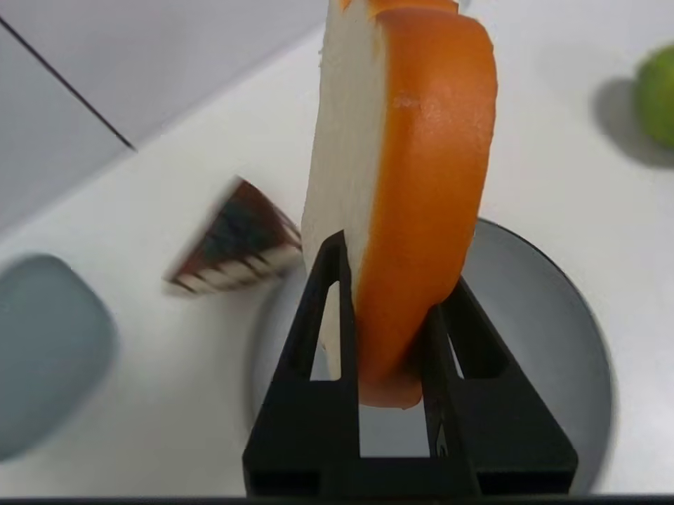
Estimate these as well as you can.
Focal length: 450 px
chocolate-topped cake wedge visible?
yes

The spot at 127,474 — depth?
31.6 cm from the camera.

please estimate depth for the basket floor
No basket floor in view, so I can't say.

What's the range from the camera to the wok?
I don't see a wok.

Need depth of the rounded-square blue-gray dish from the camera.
Close to 35.6 cm.

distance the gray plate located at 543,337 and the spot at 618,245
That's roughly 8.8 cm.

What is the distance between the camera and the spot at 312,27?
Depth: 42.7 cm.

